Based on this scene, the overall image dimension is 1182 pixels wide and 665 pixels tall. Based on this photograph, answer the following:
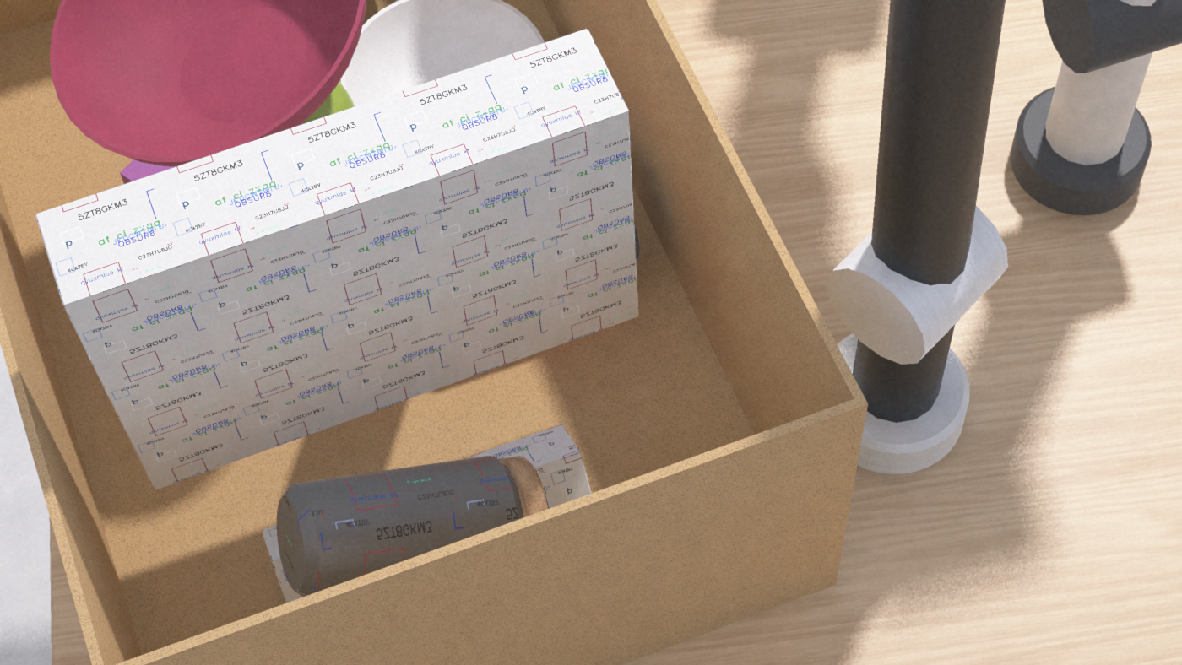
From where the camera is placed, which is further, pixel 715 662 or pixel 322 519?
pixel 715 662

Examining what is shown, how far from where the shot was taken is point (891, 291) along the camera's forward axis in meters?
1.143

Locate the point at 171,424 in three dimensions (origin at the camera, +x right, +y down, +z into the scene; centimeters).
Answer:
(-22.3, 4.9, 113.6)

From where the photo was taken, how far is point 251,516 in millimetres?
1294

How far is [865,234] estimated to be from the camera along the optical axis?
1393 millimetres

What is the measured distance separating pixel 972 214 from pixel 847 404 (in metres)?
0.128

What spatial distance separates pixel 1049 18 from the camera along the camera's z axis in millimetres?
1296

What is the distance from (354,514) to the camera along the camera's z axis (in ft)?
3.749

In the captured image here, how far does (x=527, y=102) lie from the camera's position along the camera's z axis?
3.492 feet

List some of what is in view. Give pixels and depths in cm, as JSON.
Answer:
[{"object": "box", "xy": [355, 258], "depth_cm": 107.5}]

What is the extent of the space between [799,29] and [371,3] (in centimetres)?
29.9

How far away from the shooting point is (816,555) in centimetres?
121.7

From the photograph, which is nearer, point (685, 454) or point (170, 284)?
point (170, 284)

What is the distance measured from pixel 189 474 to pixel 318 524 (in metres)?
0.097

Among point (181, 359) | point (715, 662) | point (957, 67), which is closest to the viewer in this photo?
point (957, 67)

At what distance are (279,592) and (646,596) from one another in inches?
9.28

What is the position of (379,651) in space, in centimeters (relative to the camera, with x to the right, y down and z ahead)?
(-10.9, 16.5, 110.1)

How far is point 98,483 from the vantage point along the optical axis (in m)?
1.308
